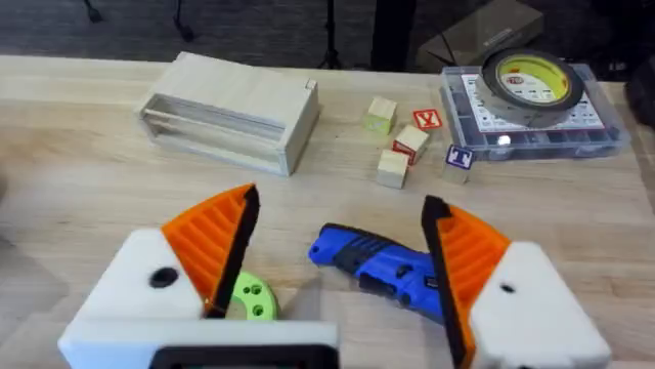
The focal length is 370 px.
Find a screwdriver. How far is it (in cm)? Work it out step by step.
Position in the image: (379, 269)
Opposite edges: (373, 292), (395, 242)
Apparent span = √((395 - 373)² + (292 - 242)²) = 55 px
Real span ≈ 5.1 cm
Distance = focal length · real span / apparent span = 370 · 5.1 / 55 = 34.3 cm
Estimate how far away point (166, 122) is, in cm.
45.4
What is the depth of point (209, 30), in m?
2.021
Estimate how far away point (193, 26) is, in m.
2.037
